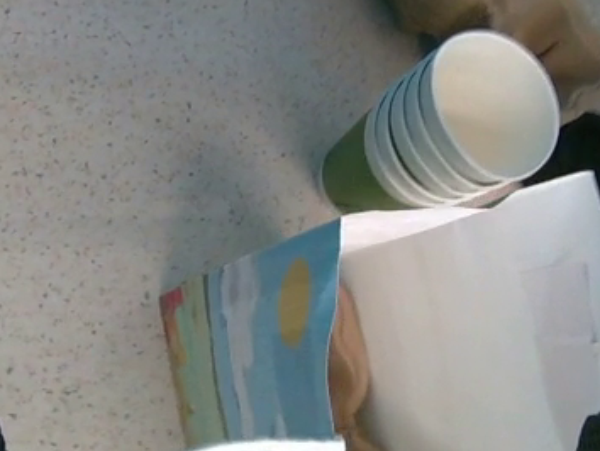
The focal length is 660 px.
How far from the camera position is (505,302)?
0.295m

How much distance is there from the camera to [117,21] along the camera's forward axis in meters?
0.470

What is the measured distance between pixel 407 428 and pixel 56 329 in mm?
223

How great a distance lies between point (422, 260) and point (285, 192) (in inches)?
6.84

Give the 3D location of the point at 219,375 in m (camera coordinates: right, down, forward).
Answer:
(-0.039, 0.072, 0.317)

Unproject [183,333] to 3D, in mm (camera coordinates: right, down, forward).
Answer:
(-69, 64, 391)

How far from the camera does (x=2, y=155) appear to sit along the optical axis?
0.420 m

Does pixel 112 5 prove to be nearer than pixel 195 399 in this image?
No

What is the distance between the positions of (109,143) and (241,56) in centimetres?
12.6

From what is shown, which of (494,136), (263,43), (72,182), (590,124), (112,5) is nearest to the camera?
(494,136)

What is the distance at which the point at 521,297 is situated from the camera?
0.286m

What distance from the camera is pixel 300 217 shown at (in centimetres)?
49.7

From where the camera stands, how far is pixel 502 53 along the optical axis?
0.384m

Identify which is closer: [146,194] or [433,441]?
[433,441]

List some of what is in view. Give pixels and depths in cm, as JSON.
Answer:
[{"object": "loose black lid", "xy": [595, 158], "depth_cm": 57.4}]

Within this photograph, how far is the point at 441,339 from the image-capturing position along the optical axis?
1.130 feet

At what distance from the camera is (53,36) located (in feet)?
1.473

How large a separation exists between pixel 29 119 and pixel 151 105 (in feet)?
0.274
